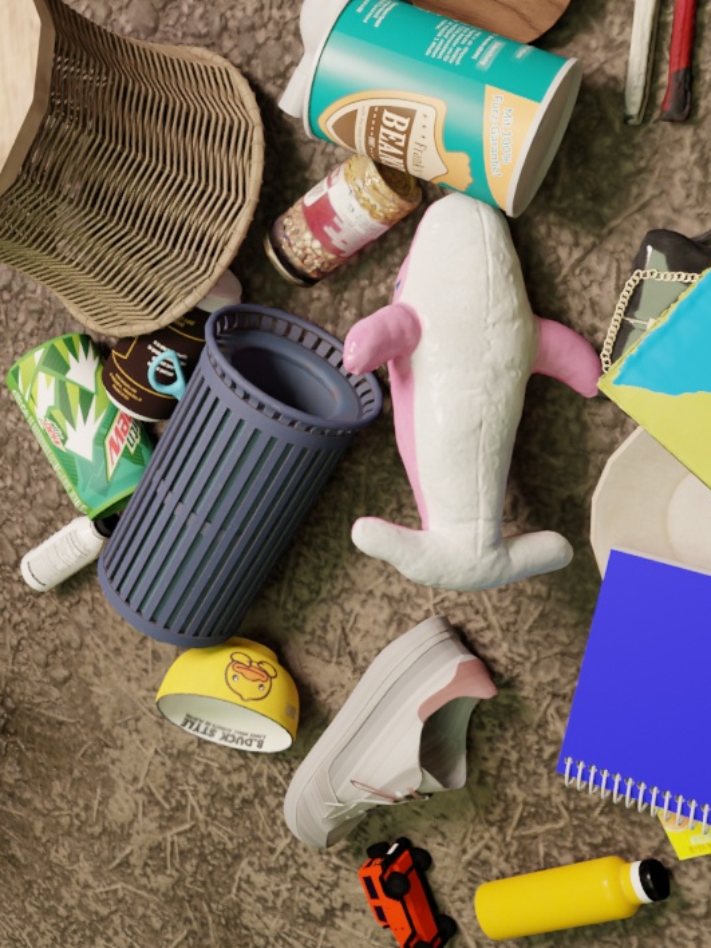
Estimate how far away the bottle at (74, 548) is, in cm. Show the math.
Endpoints: (23, 581), (117, 516)
Actual span ≈ 10.3 cm
Apparent span = √((117 - 23)² + (581 - 516)²) = 114 px
Focal length ≈ 1230 px
Depth = focal length × actual span / apparent span = 1230 × 10.3 / 114 = 111.1 cm
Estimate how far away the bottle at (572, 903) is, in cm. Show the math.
Endpoints: (474, 912), (671, 876)
Actual span ≈ 14.8 cm
Apparent span = √((671 - 474)² + (912 - 876)²) = 200 px
Depth = focal length × actual span / apparent span = 1230 × 14.8 / 200 = 91.0 cm
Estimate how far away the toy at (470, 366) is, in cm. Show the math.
Endpoints: (490, 205), (428, 587)
Actual span ≈ 26.0 cm
Apparent span = √((490 - 428)² + (587 - 205)²) = 387 px
Depth = focal length × actual span / apparent span = 1230 × 26.0 / 387 = 82.6 cm
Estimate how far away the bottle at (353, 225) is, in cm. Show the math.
Endpoints: (281, 275), (411, 175)
Actual span ≈ 11.6 cm
Apparent span = √((411 - 281)² + (275 - 175)²) = 164 px
Depth = focal length × actual span / apparent span = 1230 × 11.6 / 164 = 87.0 cm
